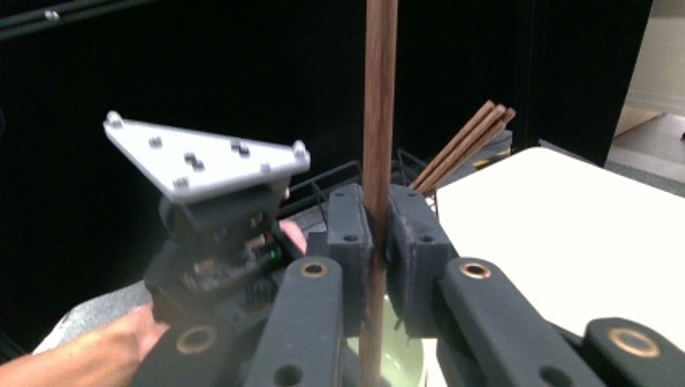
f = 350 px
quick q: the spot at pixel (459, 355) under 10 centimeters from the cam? yes
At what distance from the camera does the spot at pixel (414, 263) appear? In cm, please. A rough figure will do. around 8 centimeters
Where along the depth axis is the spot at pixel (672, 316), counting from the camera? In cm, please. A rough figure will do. around 31 centimeters
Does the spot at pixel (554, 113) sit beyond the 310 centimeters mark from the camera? no
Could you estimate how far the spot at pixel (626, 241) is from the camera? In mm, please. around 394 millimeters
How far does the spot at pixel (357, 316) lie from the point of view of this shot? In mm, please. around 79 millimeters
